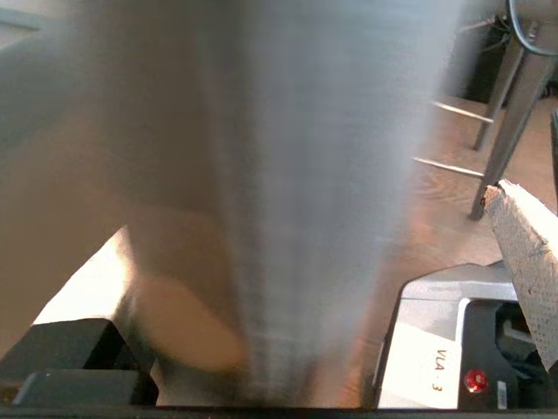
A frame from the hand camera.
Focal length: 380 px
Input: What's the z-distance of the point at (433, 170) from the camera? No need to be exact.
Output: I'd say 122 cm.
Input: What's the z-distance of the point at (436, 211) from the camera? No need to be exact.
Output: I'd say 108 cm.
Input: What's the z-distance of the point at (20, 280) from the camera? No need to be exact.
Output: I'd say 92 cm.
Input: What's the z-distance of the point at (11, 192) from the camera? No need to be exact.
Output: I'd say 114 cm.
